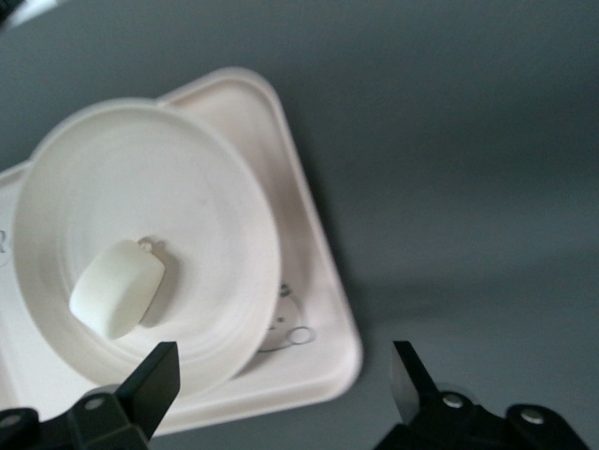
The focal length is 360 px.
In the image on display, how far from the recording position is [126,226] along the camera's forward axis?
25.8 cm

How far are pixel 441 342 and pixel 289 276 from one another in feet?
0.35

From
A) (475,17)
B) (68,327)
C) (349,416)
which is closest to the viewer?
(475,17)

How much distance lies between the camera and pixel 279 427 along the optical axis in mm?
257

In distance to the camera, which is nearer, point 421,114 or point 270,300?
point 421,114

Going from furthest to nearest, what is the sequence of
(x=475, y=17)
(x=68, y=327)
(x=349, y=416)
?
(x=68, y=327), (x=349, y=416), (x=475, y=17)

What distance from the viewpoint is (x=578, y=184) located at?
0.673 feet

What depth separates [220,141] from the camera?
0.24 meters

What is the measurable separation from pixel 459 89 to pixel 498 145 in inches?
1.60

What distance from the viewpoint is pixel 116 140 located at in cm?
24.4

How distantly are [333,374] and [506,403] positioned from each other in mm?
109

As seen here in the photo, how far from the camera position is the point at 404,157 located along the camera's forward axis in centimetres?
22.4

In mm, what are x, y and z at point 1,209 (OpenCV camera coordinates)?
(-241, -14, 288)

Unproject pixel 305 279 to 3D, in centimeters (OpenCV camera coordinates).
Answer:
(0.2, 3.5, 23.9)

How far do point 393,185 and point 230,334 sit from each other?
14.9 cm

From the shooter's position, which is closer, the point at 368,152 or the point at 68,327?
the point at 368,152

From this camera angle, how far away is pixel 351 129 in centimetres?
22.9

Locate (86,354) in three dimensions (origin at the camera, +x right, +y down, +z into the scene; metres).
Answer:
(-0.164, 0.098, 0.273)

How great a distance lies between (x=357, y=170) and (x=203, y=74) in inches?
4.85

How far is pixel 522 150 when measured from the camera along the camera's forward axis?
21.0 cm

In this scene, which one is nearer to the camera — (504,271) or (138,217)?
(504,271)

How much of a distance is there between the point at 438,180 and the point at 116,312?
217 mm

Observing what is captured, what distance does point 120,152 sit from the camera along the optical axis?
0.25m
